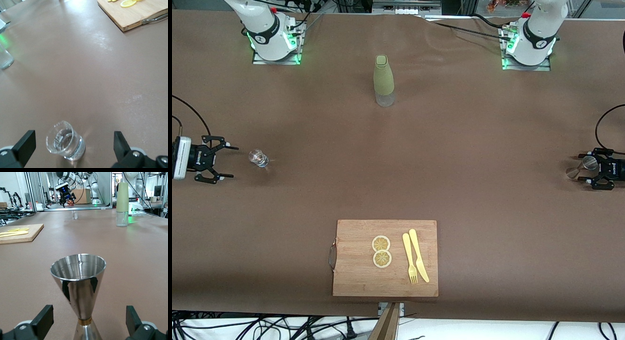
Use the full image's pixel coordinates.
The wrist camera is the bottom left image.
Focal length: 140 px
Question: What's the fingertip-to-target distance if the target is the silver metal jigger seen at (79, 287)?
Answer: Roughly 3.0in.

